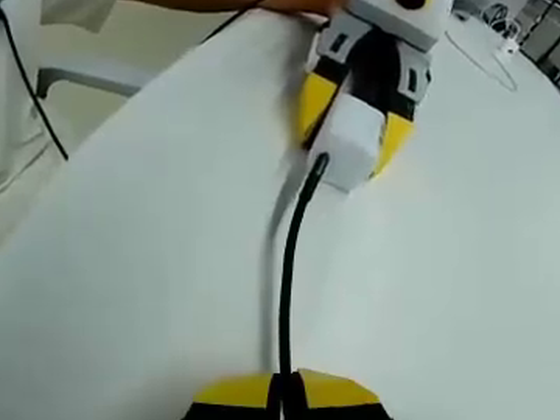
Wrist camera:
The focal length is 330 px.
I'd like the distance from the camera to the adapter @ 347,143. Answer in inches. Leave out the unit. 7.1
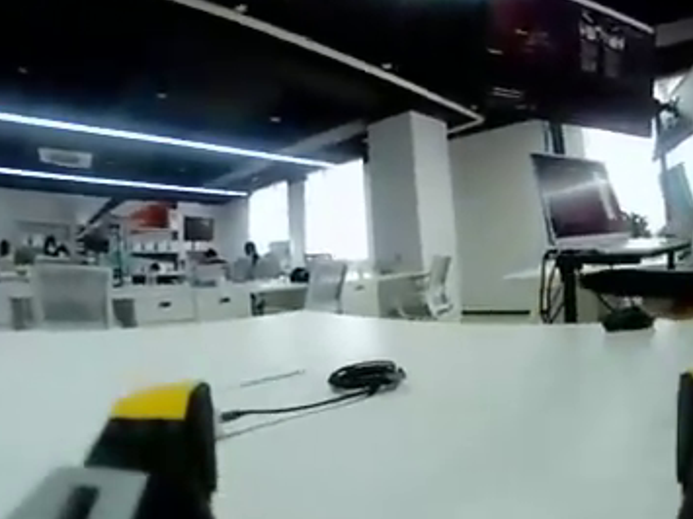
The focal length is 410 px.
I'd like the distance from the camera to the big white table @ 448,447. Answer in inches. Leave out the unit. 12.9
